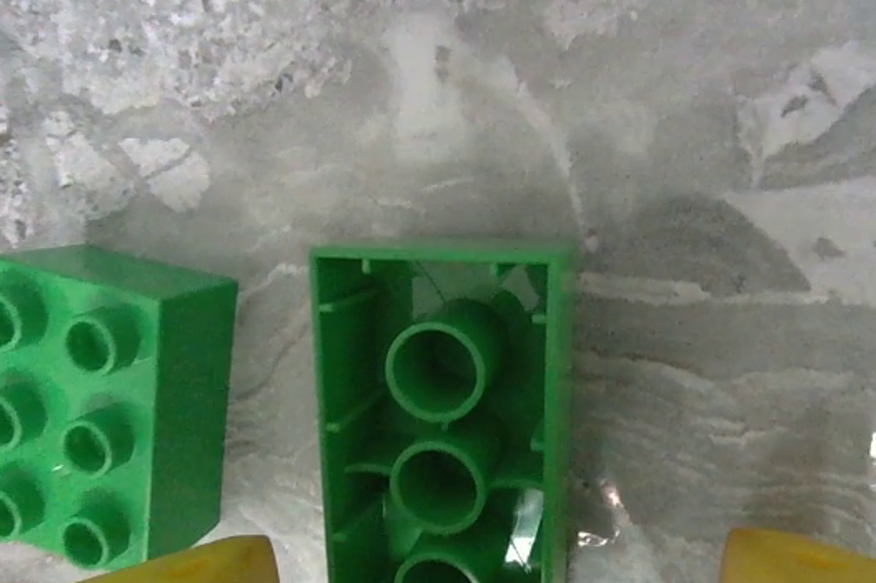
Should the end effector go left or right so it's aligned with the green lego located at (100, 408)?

Should be left.

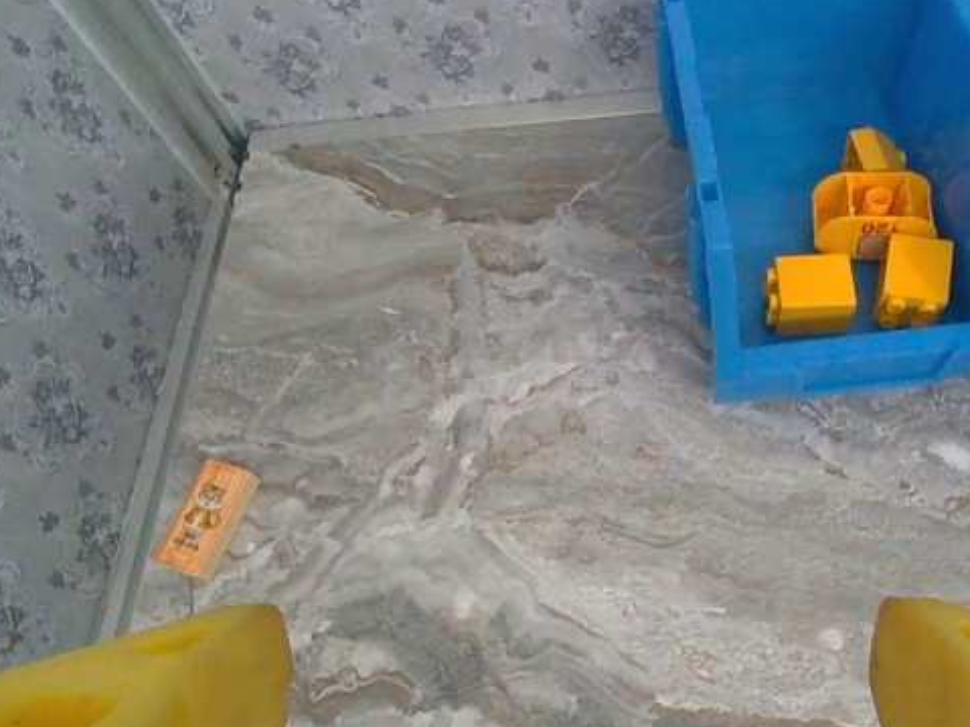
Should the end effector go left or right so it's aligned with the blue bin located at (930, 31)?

Should be right.

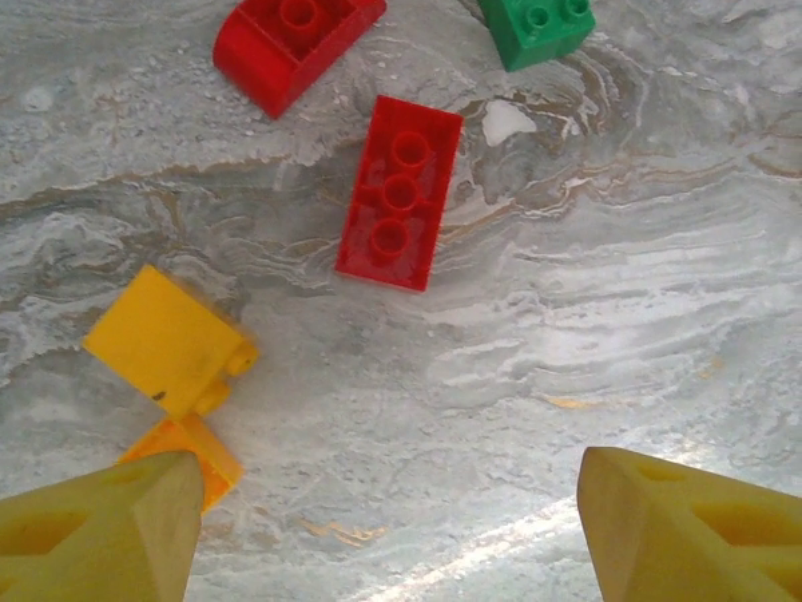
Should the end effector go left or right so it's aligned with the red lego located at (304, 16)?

Should be left.

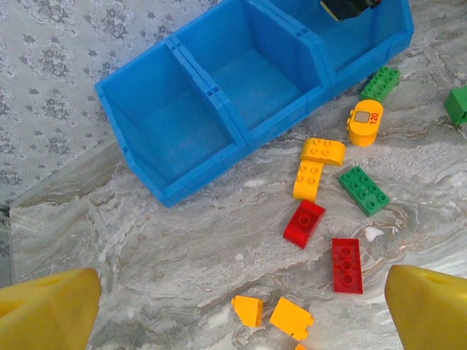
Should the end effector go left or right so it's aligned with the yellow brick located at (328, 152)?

Should be right.

